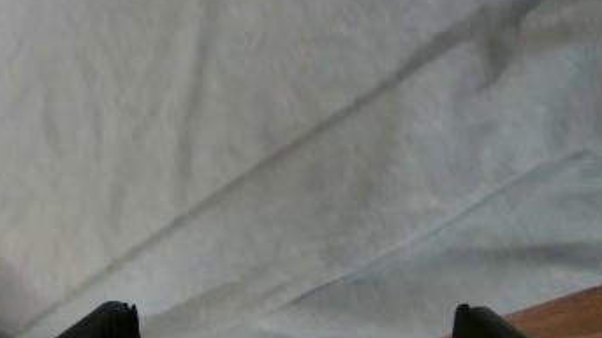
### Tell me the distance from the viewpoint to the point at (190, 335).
26.8 cm

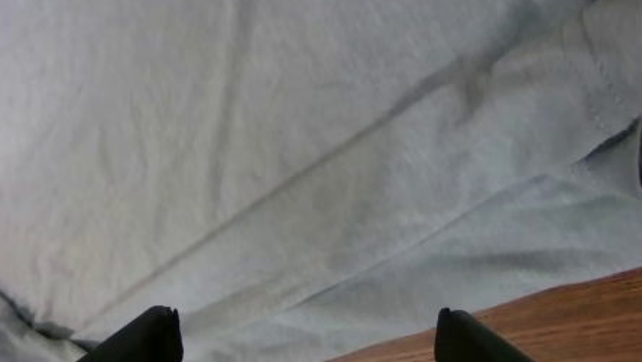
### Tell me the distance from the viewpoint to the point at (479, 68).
17.5 cm

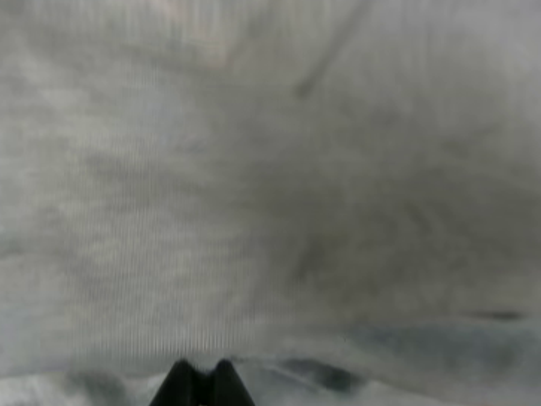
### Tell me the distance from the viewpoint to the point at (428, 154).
12.8 cm

